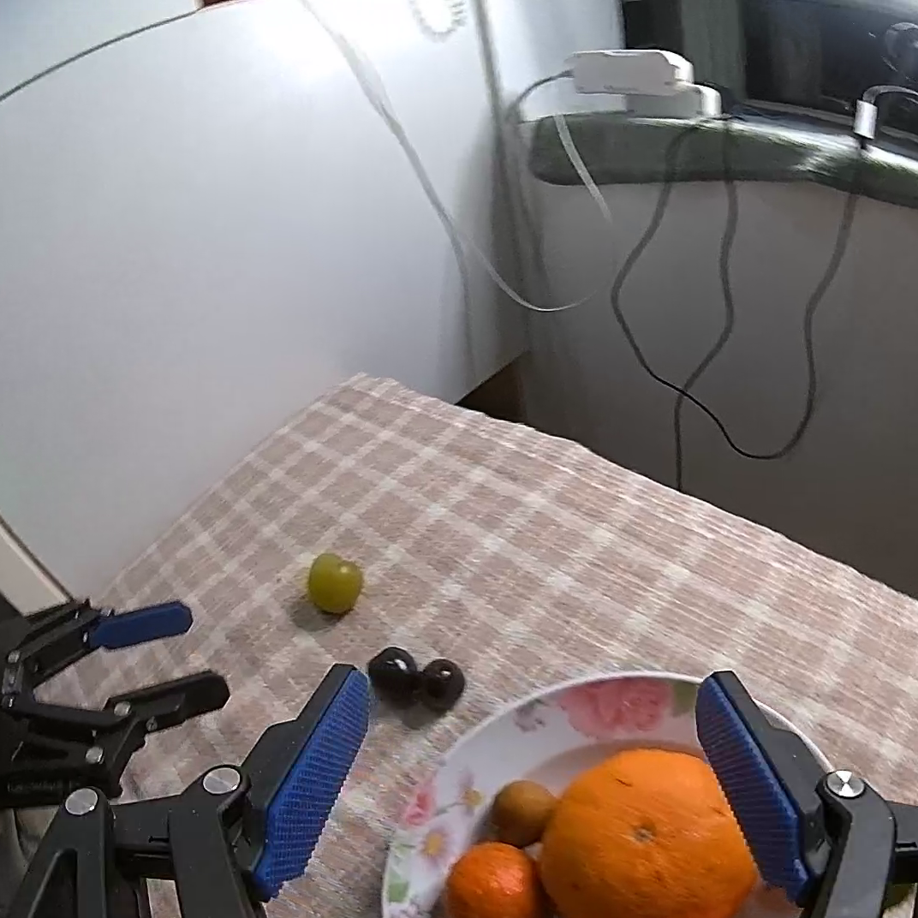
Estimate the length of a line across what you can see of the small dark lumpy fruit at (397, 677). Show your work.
Real size ≈ 2.7 cm
Edges: (377, 654), (415, 697)
Apparent size = √((415 − 377)² + (697 − 654)²) = 57 px
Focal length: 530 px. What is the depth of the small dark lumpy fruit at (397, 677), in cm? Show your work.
Depth = focal length × real size ÷ apparent size = 530 × 2.7 ÷ 57 = 25.1 cm
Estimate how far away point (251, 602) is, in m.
0.29
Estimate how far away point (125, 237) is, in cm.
25.4
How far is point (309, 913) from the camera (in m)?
0.17
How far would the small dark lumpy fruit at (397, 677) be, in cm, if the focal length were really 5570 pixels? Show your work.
Depth = focal length × real size ÷ apparent size = 5570 × 2.7 ÷ 57 = 263.8 cm
